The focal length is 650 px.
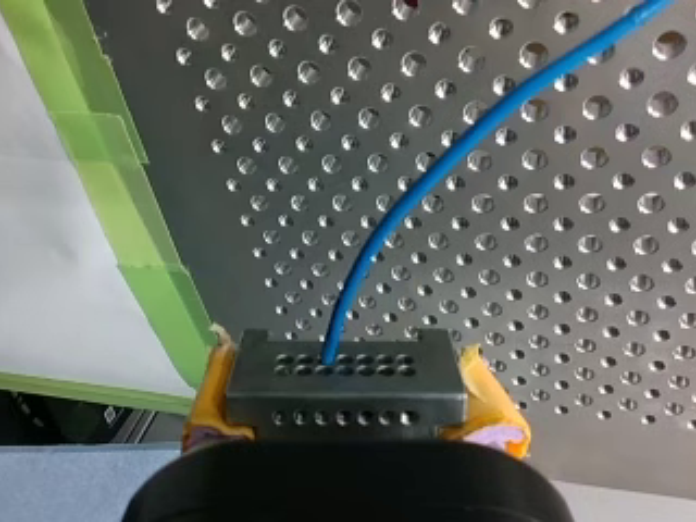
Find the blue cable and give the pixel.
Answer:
(444, 166)

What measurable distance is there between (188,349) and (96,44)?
19.5cm

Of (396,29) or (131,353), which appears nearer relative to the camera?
(396,29)

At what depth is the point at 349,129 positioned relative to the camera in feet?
0.855

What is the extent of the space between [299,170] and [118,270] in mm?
145

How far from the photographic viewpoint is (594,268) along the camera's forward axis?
0.273 metres

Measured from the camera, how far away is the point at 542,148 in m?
0.243

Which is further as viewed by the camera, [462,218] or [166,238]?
[166,238]

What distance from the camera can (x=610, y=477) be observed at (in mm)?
367

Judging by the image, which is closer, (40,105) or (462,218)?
(462,218)

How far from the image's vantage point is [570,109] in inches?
9.06

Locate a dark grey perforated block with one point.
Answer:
[349, 381]

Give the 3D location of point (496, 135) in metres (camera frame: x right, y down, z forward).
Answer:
(0.055, -0.046, 0.246)

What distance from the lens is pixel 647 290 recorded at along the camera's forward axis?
0.273 metres

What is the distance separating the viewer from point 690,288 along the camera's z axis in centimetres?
26.8

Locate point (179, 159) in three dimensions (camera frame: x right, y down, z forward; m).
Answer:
(-0.077, -0.046, 0.297)

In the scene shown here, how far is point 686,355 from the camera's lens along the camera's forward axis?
0.961ft

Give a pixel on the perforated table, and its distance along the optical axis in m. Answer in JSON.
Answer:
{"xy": [631, 270], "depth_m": 0.268}

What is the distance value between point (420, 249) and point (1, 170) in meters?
0.225

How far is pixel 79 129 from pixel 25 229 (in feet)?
0.331
